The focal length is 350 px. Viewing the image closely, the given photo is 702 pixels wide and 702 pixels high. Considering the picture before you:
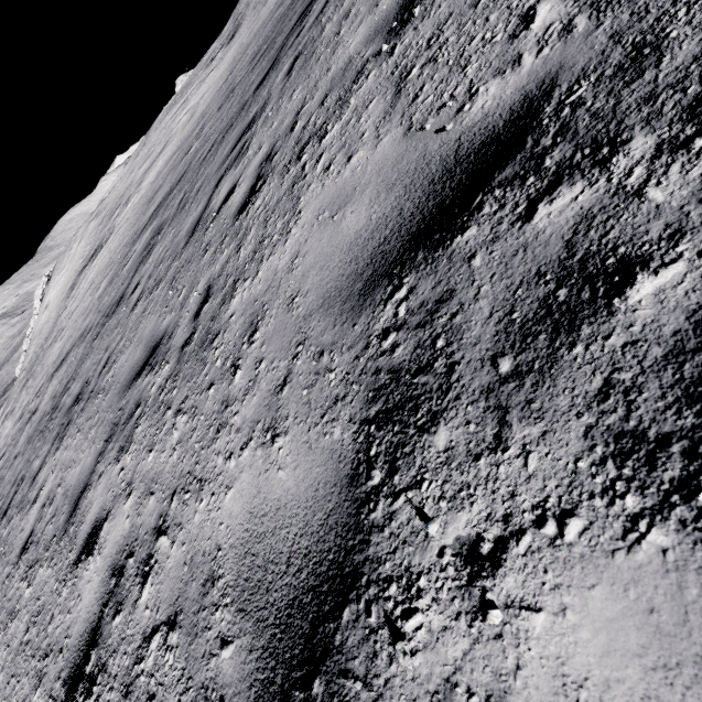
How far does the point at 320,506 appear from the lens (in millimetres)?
1328

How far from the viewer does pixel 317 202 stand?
8.20 feet

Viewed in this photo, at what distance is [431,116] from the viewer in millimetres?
1878

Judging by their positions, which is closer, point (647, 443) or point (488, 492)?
point (647, 443)

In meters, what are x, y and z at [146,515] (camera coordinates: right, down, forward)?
(-1.42, 1.14, 2.45)

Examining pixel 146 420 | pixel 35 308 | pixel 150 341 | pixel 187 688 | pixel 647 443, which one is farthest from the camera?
pixel 35 308

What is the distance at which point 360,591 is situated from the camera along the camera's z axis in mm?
1074

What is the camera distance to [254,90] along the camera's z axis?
757 cm

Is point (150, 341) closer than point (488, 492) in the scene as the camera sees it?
No

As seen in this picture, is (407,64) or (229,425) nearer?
(229,425)

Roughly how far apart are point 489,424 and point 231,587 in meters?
1.31

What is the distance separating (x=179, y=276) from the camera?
4936mm

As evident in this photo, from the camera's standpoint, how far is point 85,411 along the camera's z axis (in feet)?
19.2

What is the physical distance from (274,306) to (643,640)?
2122 millimetres

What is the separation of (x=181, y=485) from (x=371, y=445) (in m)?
1.59

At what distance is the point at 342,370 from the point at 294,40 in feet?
25.1

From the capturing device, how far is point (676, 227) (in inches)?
34.0

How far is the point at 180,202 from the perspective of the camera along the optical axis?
26.2 ft

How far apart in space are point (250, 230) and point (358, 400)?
258 centimetres

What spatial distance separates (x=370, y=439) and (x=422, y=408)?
0.24 metres

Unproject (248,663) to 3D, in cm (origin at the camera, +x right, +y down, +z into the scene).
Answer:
(-37, 114, 129)

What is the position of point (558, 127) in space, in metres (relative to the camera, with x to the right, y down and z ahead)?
(0.73, -0.79, 1.25)

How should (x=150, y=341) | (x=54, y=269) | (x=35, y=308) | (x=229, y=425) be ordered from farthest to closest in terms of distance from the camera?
(x=35, y=308) > (x=54, y=269) > (x=150, y=341) > (x=229, y=425)
